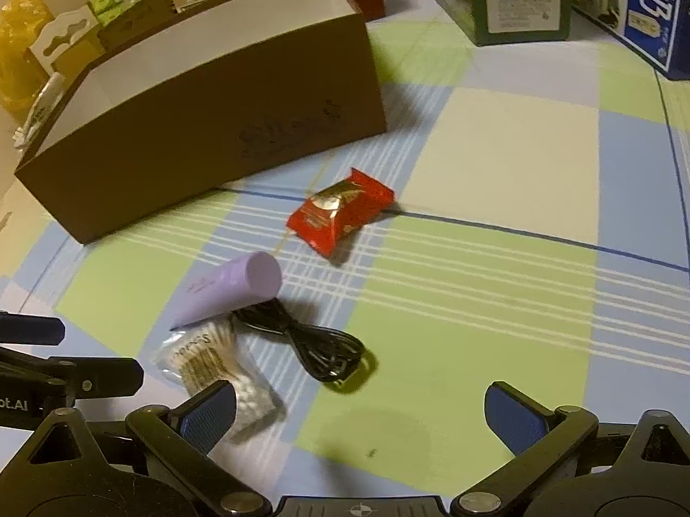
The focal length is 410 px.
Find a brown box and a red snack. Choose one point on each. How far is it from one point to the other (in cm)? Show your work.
Brown box: pixel (263, 76), depth: about 27.3 cm
Red snack: pixel (338, 210), depth: about 27.3 cm
Offset across the image: about 12.4 cm
Depth offset = 27.3 - 27.3 = 0.0 cm
Distance = sqrt(offset across the image^2 + depth offset^2) = sqrt(12.4^2 + 0.0^2) = 12.4 cm
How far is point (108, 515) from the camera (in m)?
0.047
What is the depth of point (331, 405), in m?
0.225
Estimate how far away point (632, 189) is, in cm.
25.8
